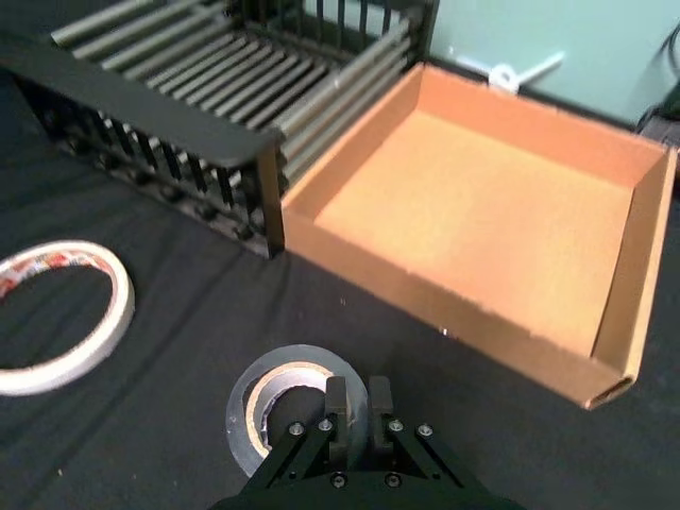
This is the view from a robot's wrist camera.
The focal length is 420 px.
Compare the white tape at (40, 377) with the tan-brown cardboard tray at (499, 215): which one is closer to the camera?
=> white tape
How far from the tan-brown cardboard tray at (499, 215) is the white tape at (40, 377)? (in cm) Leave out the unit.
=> 29.4
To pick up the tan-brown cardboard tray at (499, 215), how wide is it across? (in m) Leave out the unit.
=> 0.202
